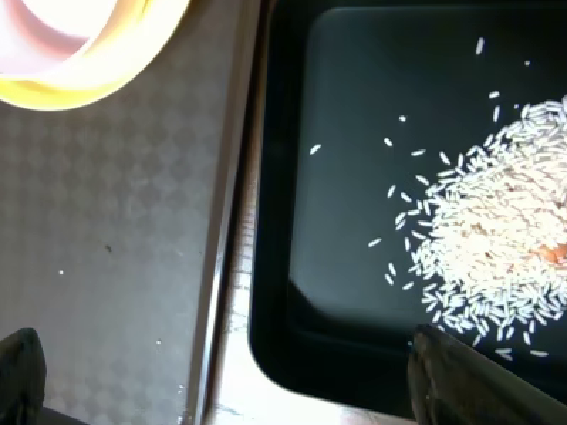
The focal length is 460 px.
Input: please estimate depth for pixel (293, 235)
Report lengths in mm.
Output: I'd estimate 243 millimeters.
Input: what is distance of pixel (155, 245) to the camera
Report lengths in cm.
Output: Depth: 26.1 centimeters.
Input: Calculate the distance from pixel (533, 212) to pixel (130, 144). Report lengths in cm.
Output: Somewhere around 20.0 centimeters.
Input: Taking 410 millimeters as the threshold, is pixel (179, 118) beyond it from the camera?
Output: No.
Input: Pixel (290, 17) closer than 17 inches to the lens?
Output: Yes.
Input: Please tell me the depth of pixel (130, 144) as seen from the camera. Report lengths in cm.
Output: I'd say 25.1 centimeters.
